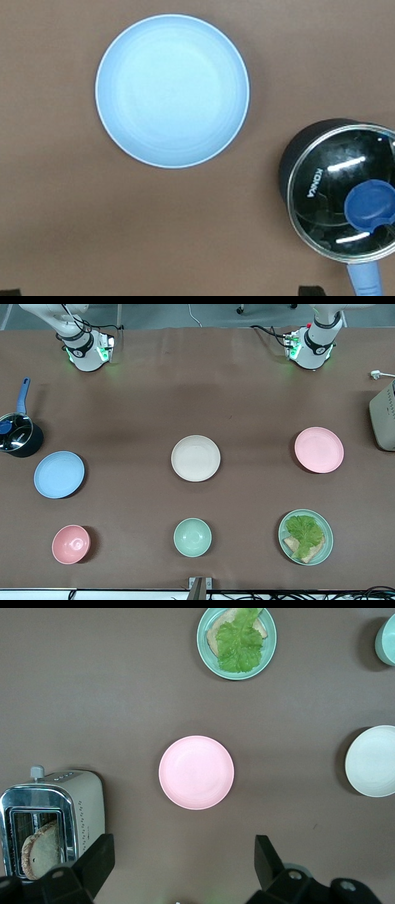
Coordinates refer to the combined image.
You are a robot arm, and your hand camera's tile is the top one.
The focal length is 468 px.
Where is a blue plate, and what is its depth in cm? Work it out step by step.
Pixel: (172, 91)
Edges: (95, 91), (249, 91)
Size in pixels = 249 − 95 = 154 px
Actual size ≈ 20.2 cm
Distance from the camera = focal length × actual size ÷ size in pixels = 468 × 20.2 ÷ 154 = 61.4 cm
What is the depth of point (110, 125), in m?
0.617
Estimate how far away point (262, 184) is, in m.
0.650
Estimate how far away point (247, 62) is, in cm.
62.6
